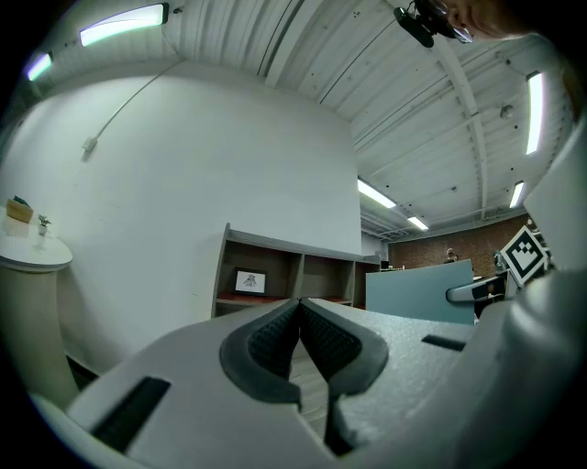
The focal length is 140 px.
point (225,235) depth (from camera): 17 inches
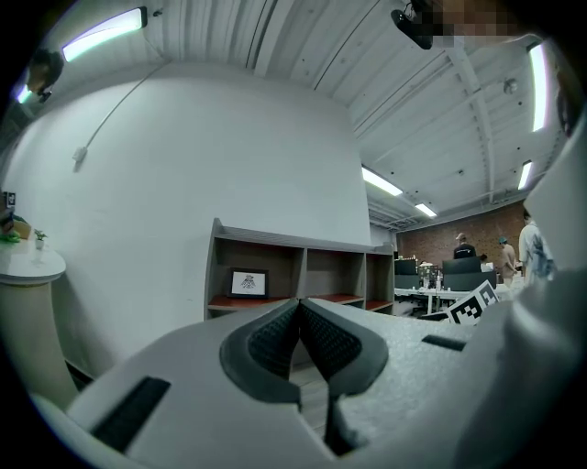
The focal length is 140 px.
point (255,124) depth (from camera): 26 inches
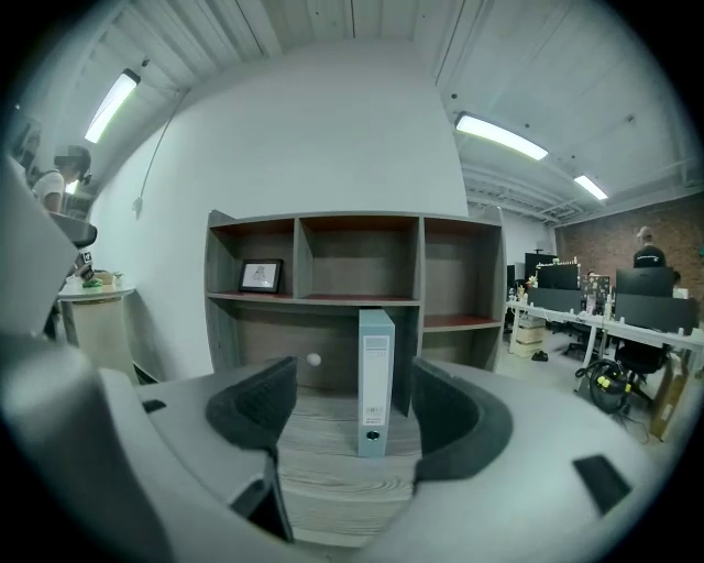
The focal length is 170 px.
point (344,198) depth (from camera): 20 inches
